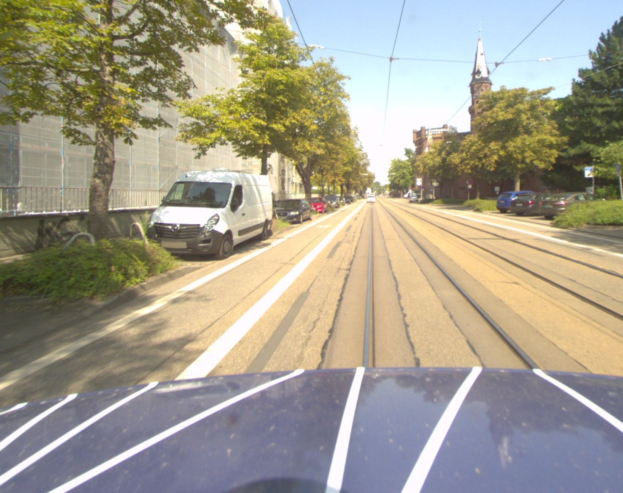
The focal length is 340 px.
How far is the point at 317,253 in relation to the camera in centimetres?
1021

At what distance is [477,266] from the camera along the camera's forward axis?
26.7 feet

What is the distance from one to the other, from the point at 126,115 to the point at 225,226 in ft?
11.2

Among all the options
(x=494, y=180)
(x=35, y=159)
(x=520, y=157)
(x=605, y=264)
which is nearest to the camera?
(x=605, y=264)

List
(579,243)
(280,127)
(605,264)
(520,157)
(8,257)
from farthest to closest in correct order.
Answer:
(520,157), (280,127), (579,243), (8,257), (605,264)

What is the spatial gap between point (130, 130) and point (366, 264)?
618cm

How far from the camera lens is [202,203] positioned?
11.0m

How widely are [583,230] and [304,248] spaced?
11534 millimetres

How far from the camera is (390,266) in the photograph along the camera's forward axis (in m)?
8.65

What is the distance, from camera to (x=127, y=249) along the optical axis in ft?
24.6

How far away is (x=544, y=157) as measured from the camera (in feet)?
82.4

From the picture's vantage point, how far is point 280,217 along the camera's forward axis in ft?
63.5

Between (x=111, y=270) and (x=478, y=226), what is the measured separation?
16.6 meters

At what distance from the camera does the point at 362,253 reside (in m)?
10.8

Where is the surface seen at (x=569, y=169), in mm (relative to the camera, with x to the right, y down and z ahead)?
(22033, -6319, 25894)

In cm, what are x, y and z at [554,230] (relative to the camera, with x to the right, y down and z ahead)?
(1134, -67, 1461)

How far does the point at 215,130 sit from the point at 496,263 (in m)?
12.1

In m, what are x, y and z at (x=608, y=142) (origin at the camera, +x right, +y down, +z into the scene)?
(22.64, -7.71, 22.39)

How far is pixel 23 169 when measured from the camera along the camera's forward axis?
18008 millimetres

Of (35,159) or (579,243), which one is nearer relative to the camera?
(579,243)

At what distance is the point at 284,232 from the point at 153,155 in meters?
19.2

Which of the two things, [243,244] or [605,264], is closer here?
[605,264]

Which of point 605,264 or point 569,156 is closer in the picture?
point 605,264
